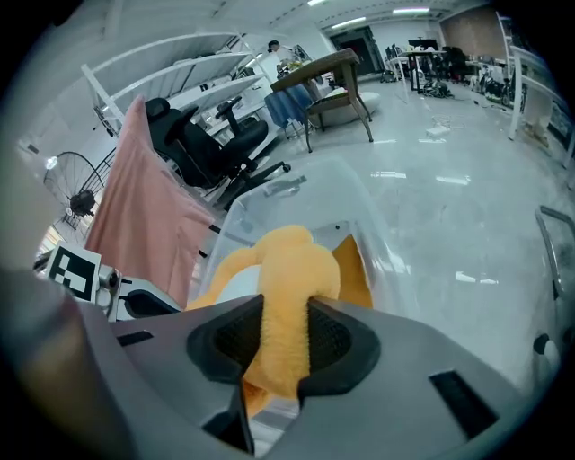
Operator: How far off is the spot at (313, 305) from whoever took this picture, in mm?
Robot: 87mm
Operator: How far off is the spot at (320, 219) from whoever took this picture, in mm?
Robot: 602mm
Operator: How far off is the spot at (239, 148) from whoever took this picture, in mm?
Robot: 561mm
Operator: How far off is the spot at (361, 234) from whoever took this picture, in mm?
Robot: 303mm
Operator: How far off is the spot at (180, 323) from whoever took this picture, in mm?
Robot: 47mm
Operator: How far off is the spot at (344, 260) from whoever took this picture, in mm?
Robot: 342mm
